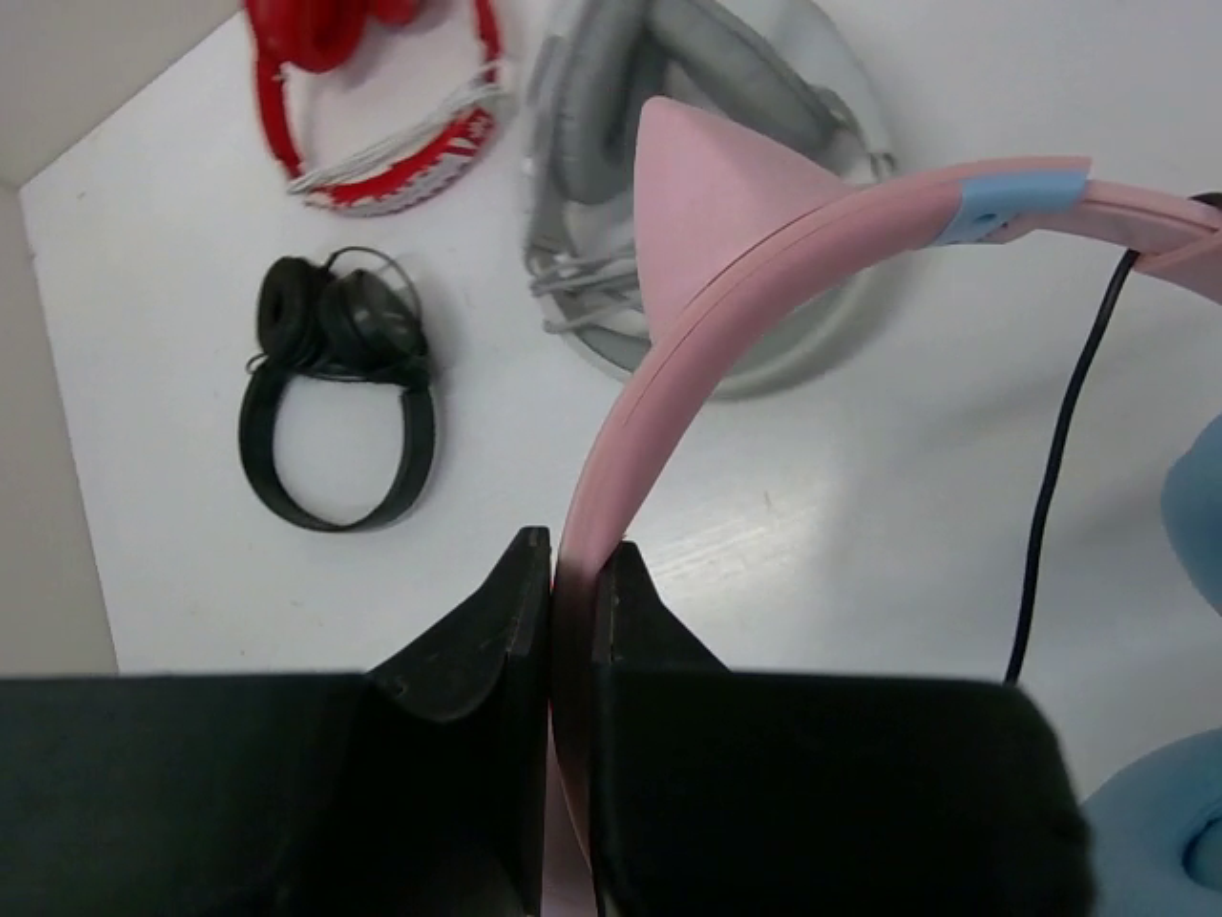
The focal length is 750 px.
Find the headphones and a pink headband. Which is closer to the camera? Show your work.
Headphones: at (325, 325), depth: about 42.8 cm
Pink headband: at (749, 230), depth: about 13.1 cm
Compare the depths: 13.1 < 42.8
Closer: pink headband
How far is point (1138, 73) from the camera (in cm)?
35.4
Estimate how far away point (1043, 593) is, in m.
0.35
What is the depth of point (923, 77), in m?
0.39
